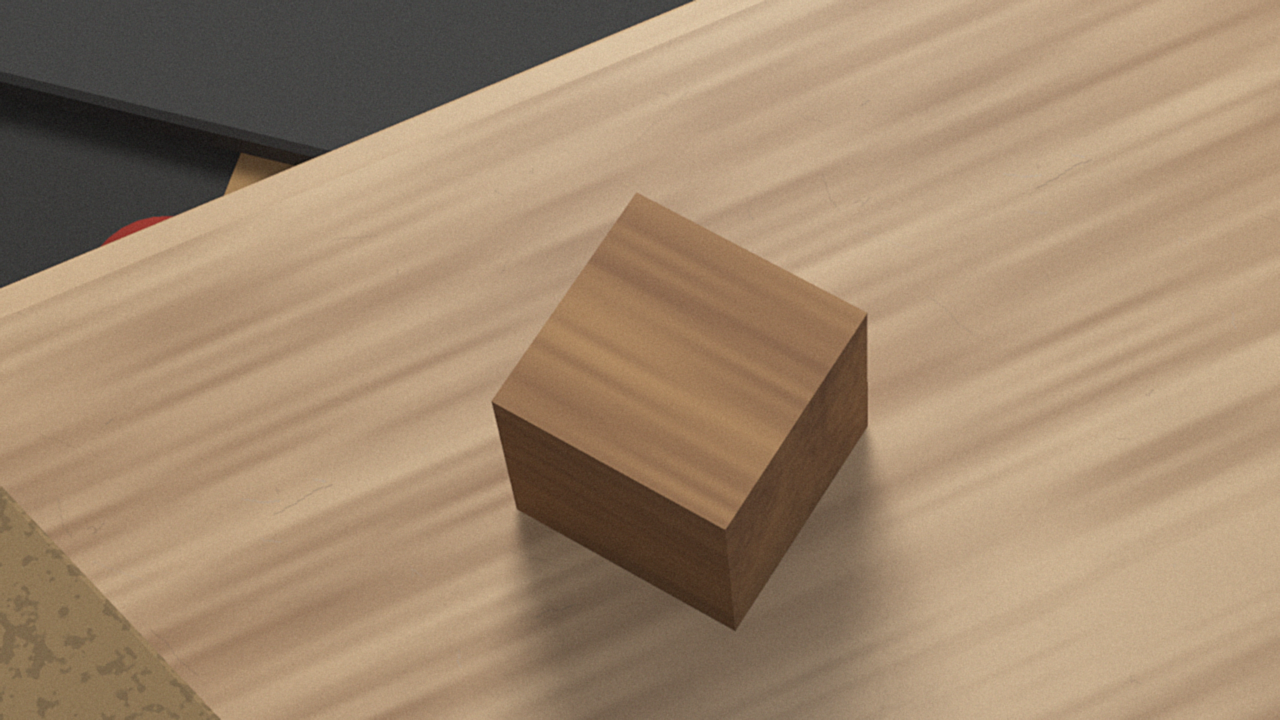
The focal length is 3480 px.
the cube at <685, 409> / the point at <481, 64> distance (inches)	17.0
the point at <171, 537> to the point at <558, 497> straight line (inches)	2.5
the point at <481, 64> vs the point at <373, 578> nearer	point at <373, 578>
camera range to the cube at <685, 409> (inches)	20.0
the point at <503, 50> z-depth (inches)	36.6
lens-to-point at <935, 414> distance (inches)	21.6
